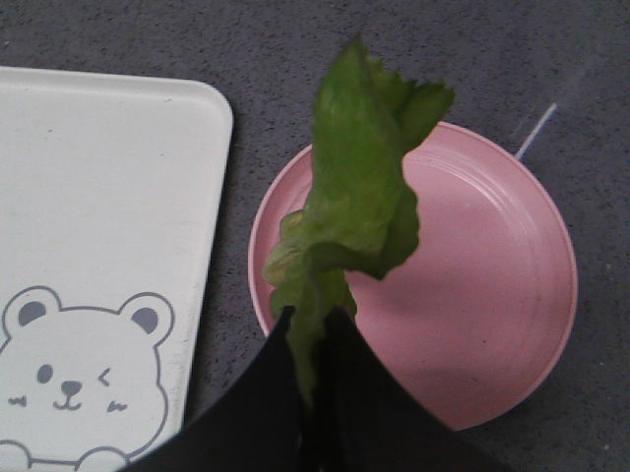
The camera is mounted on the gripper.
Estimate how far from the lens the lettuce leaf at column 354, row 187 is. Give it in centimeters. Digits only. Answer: 9.9
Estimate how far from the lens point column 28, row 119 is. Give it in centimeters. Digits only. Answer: 35.2
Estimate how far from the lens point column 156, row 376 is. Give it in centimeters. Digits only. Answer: 29.0
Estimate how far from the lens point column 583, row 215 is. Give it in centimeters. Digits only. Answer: 34.2
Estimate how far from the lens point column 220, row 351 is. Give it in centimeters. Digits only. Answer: 29.8
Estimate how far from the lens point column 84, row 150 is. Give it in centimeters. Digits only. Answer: 34.4
